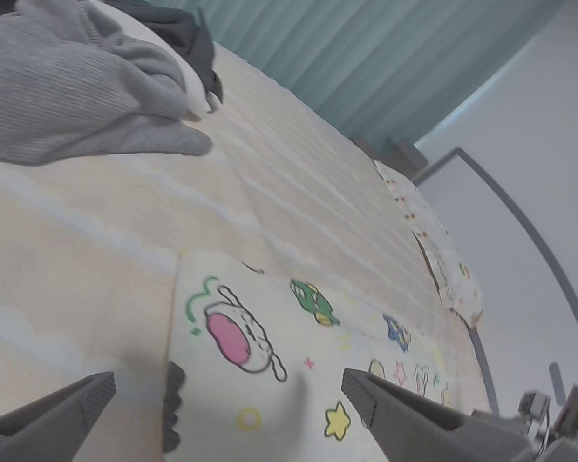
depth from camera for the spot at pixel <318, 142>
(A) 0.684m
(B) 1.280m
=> A
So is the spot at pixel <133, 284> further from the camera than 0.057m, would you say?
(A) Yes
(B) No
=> A
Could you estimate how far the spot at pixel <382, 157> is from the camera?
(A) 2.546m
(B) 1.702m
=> B
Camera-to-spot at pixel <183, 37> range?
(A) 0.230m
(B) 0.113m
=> A
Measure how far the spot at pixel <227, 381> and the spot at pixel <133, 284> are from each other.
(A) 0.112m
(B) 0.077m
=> B
